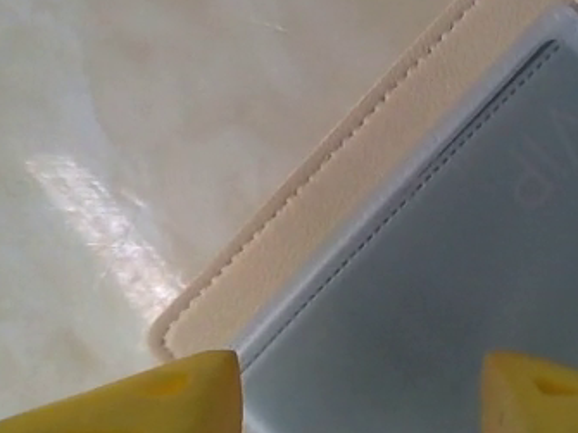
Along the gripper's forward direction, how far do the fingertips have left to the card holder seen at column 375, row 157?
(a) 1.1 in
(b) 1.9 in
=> b
